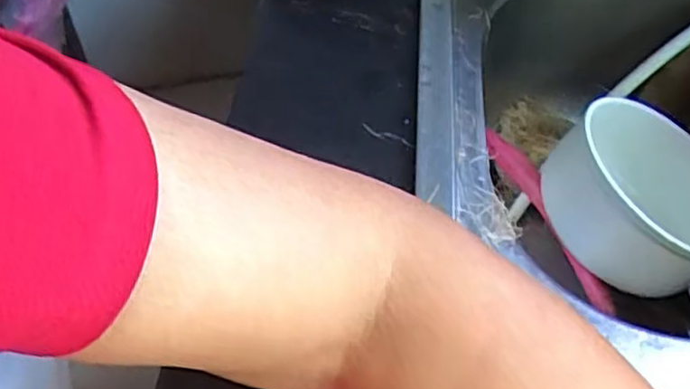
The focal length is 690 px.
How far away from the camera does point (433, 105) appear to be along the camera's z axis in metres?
0.357

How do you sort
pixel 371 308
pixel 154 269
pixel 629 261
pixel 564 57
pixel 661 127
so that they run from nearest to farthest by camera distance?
pixel 154 269, pixel 371 308, pixel 629 261, pixel 661 127, pixel 564 57

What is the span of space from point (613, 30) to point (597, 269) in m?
0.178

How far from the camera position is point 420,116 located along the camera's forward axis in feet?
1.172

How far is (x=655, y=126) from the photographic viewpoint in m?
0.459

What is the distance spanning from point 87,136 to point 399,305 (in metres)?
0.105

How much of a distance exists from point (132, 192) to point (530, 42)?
1.317 feet

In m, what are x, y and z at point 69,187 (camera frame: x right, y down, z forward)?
(-0.065, -0.002, 0.167)

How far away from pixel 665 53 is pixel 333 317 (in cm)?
36.8

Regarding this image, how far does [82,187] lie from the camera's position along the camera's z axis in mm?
169

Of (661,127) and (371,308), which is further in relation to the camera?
(661,127)

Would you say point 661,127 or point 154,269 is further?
point 661,127

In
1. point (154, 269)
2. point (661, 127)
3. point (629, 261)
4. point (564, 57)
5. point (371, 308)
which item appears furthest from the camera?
point (564, 57)

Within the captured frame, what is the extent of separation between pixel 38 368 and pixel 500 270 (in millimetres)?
337

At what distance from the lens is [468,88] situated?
15.44 inches

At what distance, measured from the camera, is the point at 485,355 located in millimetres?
218

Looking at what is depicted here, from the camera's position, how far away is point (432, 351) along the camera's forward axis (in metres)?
0.219

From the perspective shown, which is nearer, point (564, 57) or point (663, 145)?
point (663, 145)

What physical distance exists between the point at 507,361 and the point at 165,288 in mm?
107

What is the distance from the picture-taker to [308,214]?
0.687 ft

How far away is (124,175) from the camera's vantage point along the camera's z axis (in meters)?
0.176

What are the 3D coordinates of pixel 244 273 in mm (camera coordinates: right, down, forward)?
(-27, 21, 192)

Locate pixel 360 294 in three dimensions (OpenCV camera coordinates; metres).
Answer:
(0.005, 0.030, 0.218)
